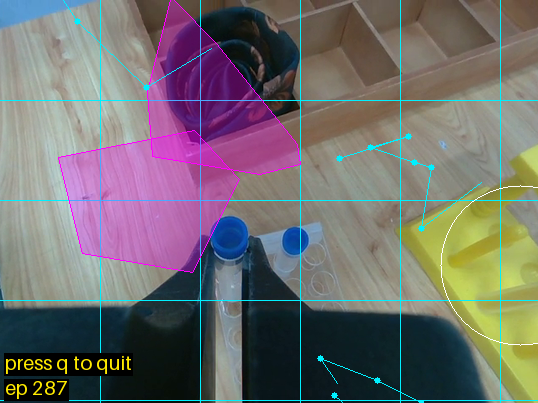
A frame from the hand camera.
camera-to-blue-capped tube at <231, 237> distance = 0.12 m.
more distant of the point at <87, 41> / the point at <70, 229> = The point at <87, 41>.
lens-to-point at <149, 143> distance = 0.29 m.
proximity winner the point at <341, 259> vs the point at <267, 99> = The point at <267, 99>.
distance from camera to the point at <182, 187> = 0.28 m.
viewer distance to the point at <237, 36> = 0.25 m.
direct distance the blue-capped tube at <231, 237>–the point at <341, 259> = 0.16 m.
